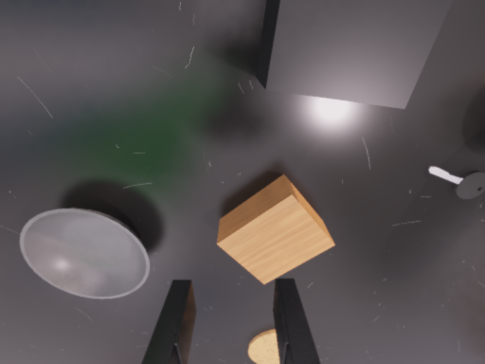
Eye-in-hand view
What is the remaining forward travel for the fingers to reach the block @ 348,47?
Around 0.042 metres forward.

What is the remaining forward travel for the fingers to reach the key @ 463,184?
Around 0.109 metres forward.

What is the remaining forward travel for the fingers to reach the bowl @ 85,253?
Around 0.105 metres forward.

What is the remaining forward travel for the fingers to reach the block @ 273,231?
Around 0.078 metres forward.

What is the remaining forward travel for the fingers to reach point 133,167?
Around 0.108 metres forward.

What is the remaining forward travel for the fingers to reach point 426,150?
Around 0.111 metres forward.

